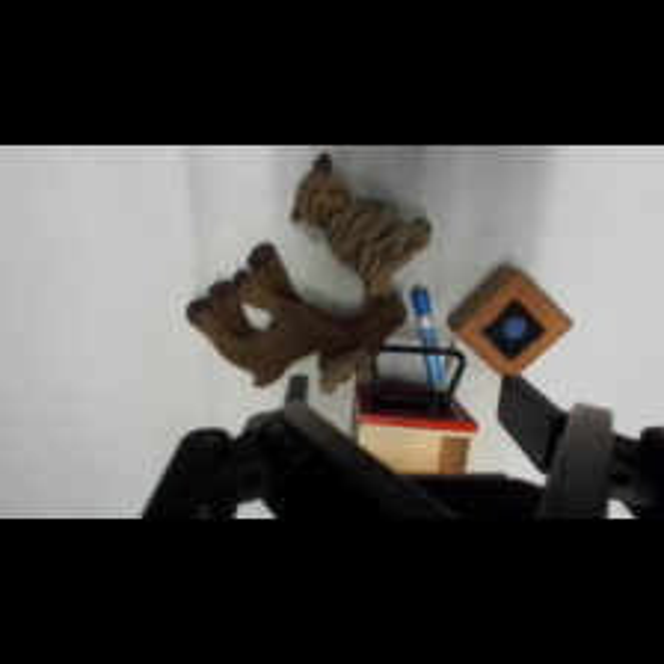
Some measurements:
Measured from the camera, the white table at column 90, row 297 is 415 millimetres away.
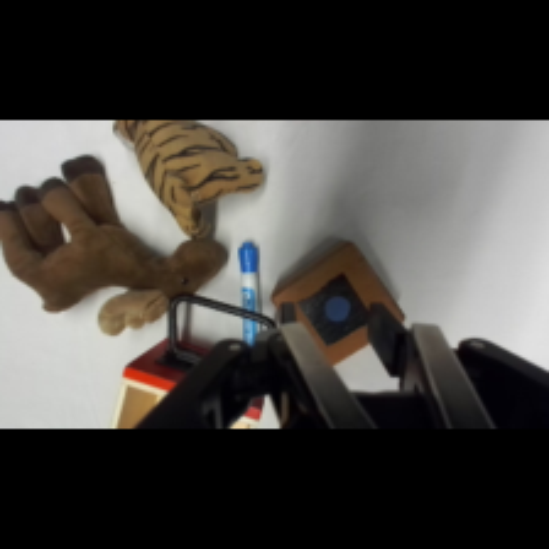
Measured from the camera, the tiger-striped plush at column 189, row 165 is 213 millimetres away.
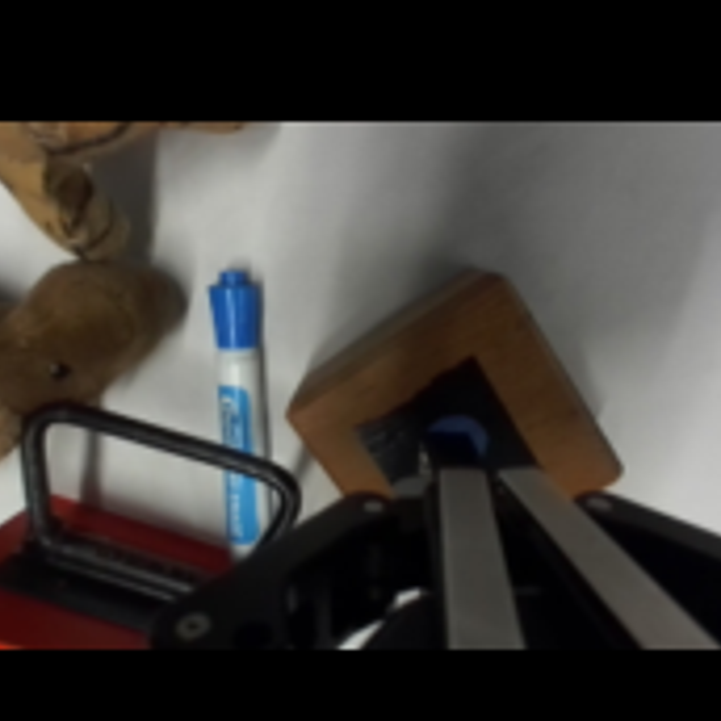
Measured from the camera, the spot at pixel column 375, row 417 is 170 millimetres away.
